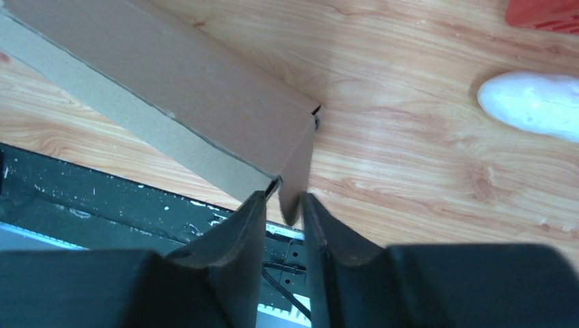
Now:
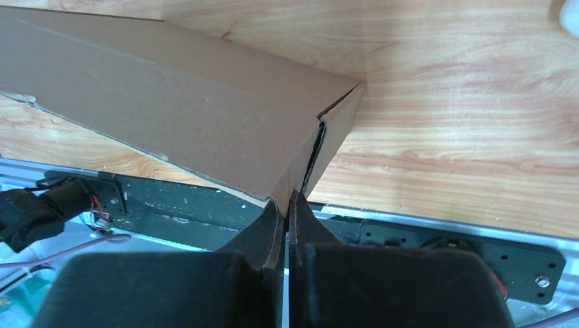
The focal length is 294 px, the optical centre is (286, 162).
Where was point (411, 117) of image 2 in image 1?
[356, 148]
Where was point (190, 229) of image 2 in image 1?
[89, 226]
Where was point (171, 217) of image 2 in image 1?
[68, 208]
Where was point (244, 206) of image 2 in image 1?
[167, 208]
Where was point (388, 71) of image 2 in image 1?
[346, 102]
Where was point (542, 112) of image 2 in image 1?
[454, 166]
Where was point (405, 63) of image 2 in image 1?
[361, 99]
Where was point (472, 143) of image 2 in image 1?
[400, 181]
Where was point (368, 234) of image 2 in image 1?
[294, 254]
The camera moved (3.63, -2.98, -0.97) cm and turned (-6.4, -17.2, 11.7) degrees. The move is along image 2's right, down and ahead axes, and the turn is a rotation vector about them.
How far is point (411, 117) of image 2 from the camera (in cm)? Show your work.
Same point in image 1: (356, 148)
Lens distortion: small
Without the rotation = (356, 148) rotated by (6.4, 17.2, -11.7) degrees = (452, 85)
Parallax in x = 452 - 411 = 41 px
Pixels from centre = 452 - 286 = 166 px
Depth = (focal length · move right - pixels from centre · move ahead) / parallax = (294 · 3.63 - 166 · (-0.97)) / 41 = (1067.22 - (-161.02)) / 41 = 1228.24 / 41 = 30.0 cm
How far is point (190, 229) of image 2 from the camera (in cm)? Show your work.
Same point in image 1: (89, 226)
Lens distortion: small
Without the rotation = (89, 226) rotated by (6.4, 17.2, -11.7) degrees = (211, 211)
Parallax in x = 211 - 190 = 21 px
Pixels from centre = 211 - 286 = -75 px
Depth = (focal length · move right - pixels from centre · move ahead) / parallax = (294 · 3.63 - (-75) · (-0.97)) / 21 = (1067.22 - 72.75) / 21 = 994.47 / 21 = 47.4 cm
